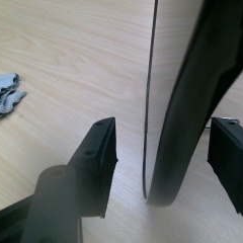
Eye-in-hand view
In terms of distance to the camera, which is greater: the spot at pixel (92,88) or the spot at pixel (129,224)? Of the spot at pixel (92,88) and the spot at pixel (129,224), the one sitting further away is the spot at pixel (92,88).
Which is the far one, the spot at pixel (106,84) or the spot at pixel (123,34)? Comparing the spot at pixel (123,34) and the spot at pixel (106,84), the more distant object is the spot at pixel (123,34).
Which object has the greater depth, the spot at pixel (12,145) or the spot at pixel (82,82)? Looking at the spot at pixel (12,145) and the spot at pixel (82,82), the one further back is the spot at pixel (82,82).
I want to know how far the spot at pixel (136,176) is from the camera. The image puts the spot at pixel (136,176) at a depth of 7.2 in.
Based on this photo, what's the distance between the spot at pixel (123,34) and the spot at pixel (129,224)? The spot at pixel (123,34) and the spot at pixel (129,224) are 10.8 in apart.
